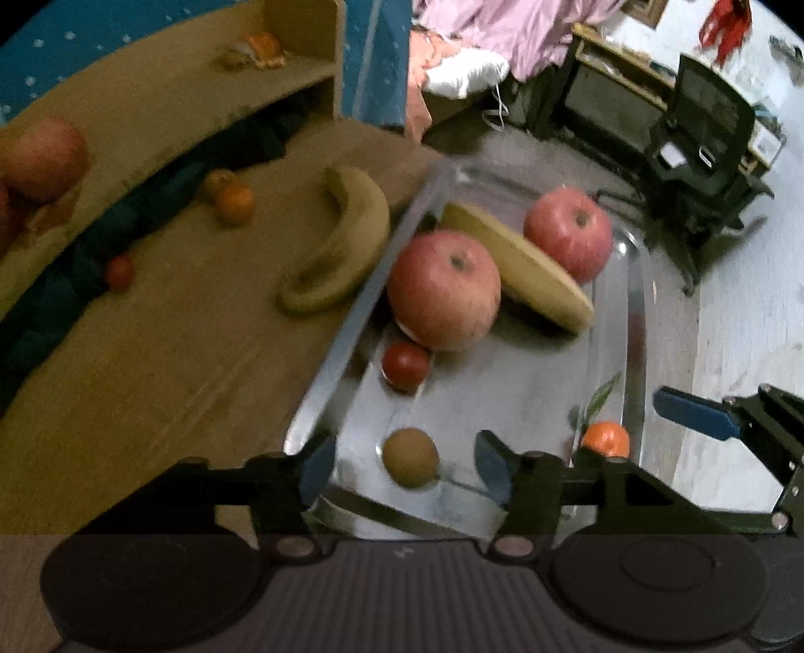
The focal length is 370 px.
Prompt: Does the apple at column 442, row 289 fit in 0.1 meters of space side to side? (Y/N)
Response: Y

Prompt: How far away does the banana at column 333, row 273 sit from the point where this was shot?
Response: ~0.210 meters

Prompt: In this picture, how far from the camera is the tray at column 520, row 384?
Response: ~0.220 meters

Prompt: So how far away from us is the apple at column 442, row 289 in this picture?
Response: ~0.180 meters

